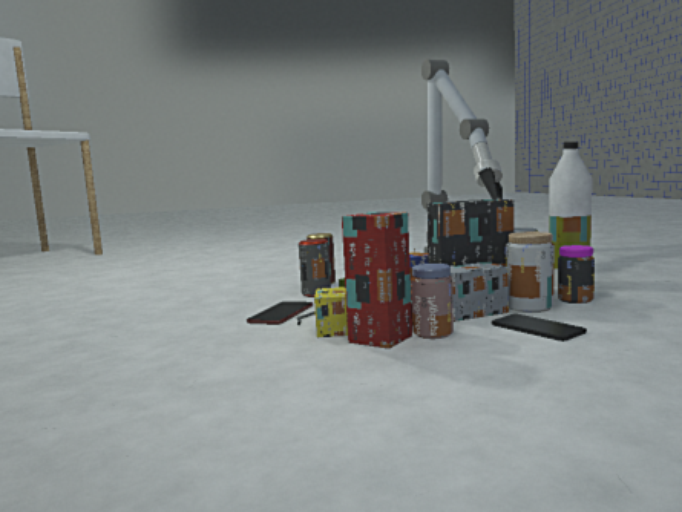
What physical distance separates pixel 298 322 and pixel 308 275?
0.719 ft

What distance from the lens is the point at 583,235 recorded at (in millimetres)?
1145

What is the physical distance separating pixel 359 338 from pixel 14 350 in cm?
57.5

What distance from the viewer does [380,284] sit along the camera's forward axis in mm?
823

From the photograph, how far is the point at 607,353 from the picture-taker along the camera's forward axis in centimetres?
74.9

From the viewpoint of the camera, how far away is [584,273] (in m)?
1.01

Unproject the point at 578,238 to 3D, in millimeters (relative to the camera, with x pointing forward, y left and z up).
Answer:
(1145, -504, 37)

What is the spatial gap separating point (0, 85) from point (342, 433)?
2323mm

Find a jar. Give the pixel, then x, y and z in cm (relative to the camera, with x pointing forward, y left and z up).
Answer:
[577, 275], at (101.6, -44.5, -3.6)

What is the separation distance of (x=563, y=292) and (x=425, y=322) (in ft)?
1.14

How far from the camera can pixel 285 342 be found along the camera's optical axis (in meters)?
0.90

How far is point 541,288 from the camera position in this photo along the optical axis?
97.3 cm

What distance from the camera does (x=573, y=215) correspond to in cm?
113.9

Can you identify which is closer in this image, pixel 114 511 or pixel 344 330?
pixel 114 511

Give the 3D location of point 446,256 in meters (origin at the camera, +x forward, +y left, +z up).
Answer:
(1.043, -0.202, -0.002)

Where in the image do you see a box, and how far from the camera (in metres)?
(331, 311), 0.909 metres

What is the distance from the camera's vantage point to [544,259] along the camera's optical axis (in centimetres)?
96.6

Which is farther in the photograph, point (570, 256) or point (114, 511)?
point (570, 256)

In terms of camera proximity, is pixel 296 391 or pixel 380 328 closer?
pixel 296 391
